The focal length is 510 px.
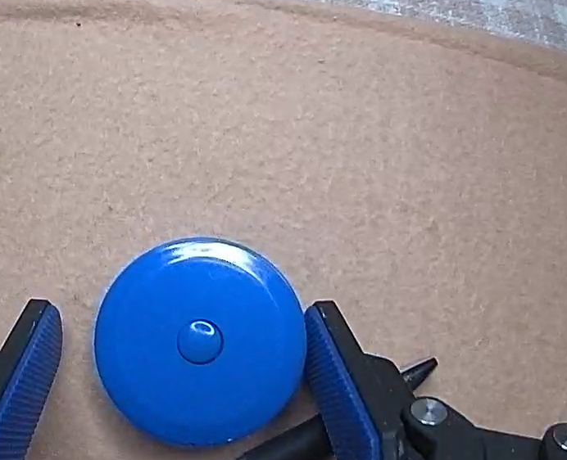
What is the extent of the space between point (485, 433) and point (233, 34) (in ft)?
0.420

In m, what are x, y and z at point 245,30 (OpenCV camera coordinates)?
(-0.010, -0.062, 0.148)

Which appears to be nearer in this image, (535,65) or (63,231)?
(63,231)

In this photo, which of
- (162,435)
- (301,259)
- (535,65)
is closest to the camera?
(162,435)

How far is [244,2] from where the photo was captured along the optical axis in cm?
15.0

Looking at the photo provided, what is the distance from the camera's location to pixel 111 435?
0.117 meters

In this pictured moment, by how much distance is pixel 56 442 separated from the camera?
11.4cm

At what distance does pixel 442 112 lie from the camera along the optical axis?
15.2 centimetres

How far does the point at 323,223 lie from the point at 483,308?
5.5cm

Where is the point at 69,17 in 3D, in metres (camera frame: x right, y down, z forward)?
(-0.067, -0.068, 0.141)

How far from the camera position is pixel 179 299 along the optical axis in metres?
0.114

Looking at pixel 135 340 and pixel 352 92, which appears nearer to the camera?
pixel 135 340

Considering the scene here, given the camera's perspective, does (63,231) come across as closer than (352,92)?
Yes

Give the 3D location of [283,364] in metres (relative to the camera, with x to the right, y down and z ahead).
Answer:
(0.001, 0.031, 0.115)

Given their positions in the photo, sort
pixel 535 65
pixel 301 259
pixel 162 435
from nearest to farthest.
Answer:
pixel 162 435 → pixel 301 259 → pixel 535 65

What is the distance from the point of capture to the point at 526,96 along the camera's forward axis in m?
0.159

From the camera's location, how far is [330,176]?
0.463ft

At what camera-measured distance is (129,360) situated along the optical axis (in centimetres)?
11.0

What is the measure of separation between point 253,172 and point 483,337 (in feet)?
0.270

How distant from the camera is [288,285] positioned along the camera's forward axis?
120 millimetres

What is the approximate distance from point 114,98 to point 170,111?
1.7 centimetres

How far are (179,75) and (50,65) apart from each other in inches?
1.60
